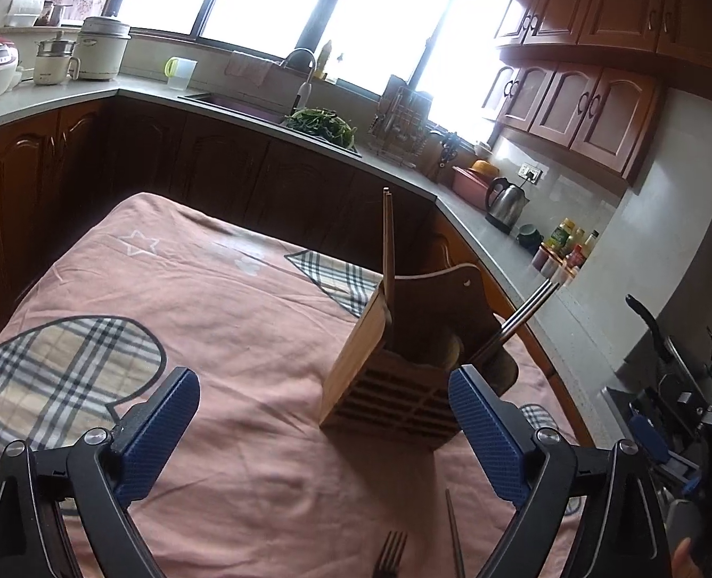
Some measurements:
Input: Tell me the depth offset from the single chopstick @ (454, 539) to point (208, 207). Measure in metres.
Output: 0.989 m
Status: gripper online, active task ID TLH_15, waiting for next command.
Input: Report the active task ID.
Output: The active task ID is TLH_15.
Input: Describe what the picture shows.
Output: A gripper with two blue-padded fingers faces a wooden utensil holder on a pink patterned cloth, with a fork lying nearby and counters, cabinets and a sink behind.
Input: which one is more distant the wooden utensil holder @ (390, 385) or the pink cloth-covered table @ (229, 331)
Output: the pink cloth-covered table
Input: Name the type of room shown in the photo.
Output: A kitchen
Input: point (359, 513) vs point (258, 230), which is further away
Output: point (258, 230)
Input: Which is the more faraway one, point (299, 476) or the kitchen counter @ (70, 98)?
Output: the kitchen counter @ (70, 98)
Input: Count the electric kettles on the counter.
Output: One kettle
